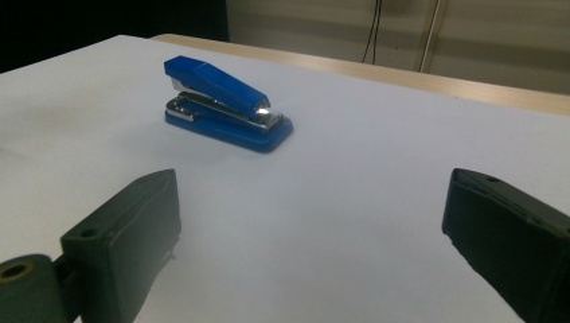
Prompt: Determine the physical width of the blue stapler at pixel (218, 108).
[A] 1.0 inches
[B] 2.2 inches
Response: B

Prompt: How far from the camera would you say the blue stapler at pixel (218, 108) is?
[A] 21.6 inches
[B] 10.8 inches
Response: B

